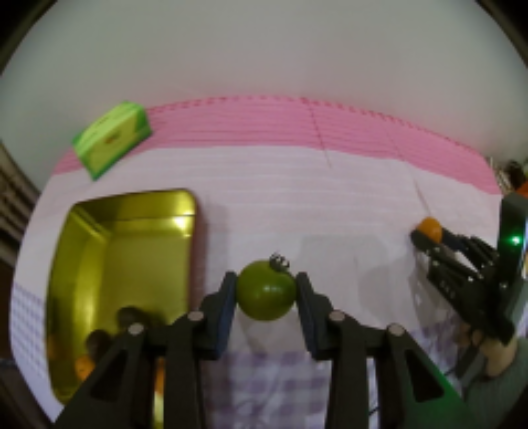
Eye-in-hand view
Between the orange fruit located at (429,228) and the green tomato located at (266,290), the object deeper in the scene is the orange fruit.
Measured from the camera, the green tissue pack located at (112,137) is 0.225 m away.
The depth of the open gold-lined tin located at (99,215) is 0.182 m.
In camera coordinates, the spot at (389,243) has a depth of 0.197 m.
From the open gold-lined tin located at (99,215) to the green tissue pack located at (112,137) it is 0.133 m.
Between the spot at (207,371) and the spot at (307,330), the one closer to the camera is the spot at (307,330).
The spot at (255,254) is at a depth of 0.189 m.
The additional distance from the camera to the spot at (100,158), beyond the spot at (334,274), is 0.045 m.
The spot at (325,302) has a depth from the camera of 0.085 m.
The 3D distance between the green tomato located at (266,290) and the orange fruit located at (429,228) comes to 0.210 m.
